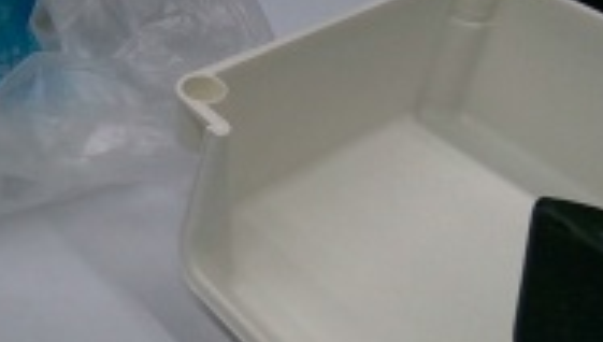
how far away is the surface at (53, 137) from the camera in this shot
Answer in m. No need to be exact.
0.28 meters
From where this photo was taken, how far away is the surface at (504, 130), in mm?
385 millimeters
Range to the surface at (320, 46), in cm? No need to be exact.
30 centimeters
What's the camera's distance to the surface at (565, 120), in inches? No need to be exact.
14 inches
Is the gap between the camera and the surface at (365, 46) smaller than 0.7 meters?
yes
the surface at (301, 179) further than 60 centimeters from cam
no
